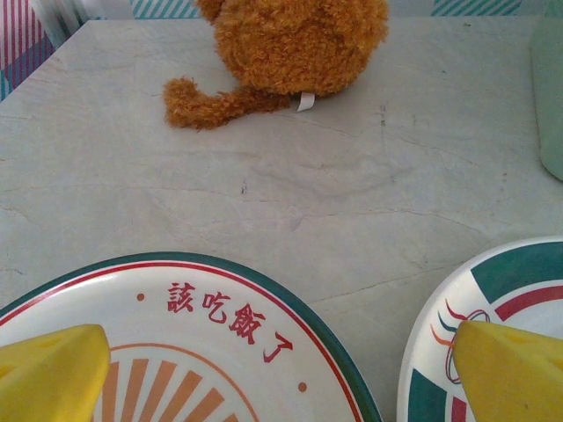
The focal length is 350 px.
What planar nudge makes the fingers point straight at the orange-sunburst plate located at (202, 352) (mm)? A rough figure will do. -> Left 32 mm, then down 47 mm
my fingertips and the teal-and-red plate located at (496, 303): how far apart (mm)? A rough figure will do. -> ~108 mm
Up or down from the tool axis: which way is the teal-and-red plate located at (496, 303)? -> Down
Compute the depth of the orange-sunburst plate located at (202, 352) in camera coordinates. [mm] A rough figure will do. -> ~148 mm
